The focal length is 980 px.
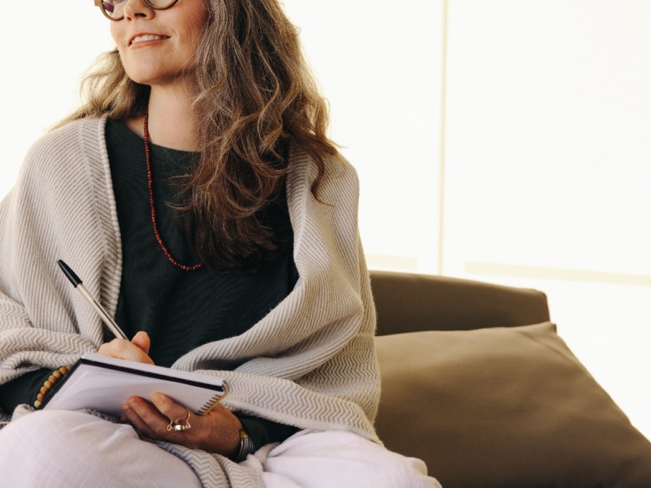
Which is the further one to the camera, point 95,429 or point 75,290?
point 75,290

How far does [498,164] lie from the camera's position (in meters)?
3.32

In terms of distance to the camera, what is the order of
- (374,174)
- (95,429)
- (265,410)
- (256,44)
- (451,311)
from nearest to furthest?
(95,429) < (265,410) < (256,44) < (451,311) < (374,174)

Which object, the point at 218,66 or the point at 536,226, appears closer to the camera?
the point at 218,66

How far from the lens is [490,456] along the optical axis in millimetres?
1626

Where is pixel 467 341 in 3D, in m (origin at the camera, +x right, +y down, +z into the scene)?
(0.27, 0.18, 1.85)

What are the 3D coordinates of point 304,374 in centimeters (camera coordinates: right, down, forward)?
(-3, 18, 140)

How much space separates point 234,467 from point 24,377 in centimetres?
30

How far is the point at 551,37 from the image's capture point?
337 centimetres

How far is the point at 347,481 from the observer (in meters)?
1.09

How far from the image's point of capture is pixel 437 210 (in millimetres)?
3158

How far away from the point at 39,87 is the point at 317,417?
1.45 metres

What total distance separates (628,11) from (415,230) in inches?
45.2

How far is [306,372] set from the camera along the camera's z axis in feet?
4.57

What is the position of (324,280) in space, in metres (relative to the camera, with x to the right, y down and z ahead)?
(0.00, 0.05, 1.39)

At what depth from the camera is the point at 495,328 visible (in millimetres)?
2004

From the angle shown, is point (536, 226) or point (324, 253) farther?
point (536, 226)

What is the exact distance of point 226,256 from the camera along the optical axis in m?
1.43

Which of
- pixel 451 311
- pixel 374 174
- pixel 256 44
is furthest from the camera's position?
pixel 374 174

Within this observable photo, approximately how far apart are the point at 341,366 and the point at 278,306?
0.50 feet

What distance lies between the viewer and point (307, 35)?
2.96 metres

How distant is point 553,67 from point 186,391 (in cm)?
260

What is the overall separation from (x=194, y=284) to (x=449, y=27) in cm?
201
